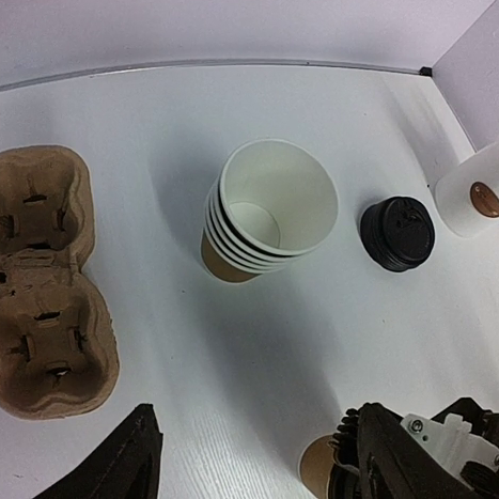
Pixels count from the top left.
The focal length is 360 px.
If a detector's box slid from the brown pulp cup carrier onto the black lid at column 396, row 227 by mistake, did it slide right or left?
right
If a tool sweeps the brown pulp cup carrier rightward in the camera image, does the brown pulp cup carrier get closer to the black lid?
yes
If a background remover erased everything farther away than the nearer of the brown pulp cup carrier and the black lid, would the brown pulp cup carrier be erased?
no
